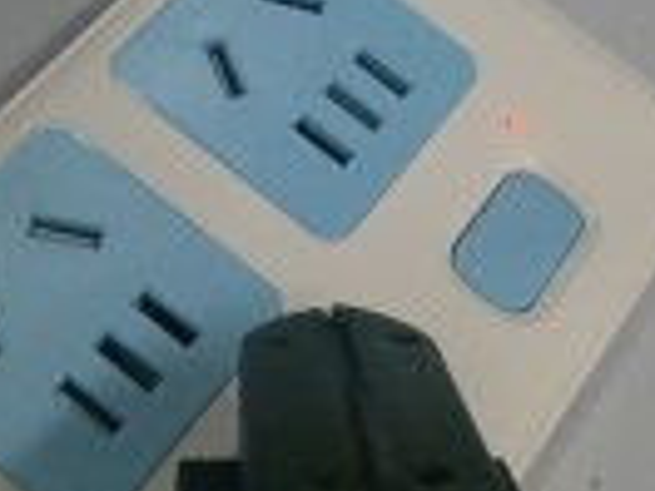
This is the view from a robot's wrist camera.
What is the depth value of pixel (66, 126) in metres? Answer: 0.119 m
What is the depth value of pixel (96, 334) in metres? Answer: 0.111 m
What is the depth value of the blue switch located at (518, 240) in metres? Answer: 0.132 m
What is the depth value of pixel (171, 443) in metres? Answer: 0.109 m
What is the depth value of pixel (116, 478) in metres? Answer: 0.106 m
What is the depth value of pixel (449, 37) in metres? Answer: 0.140 m
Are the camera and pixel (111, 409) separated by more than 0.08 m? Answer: Yes
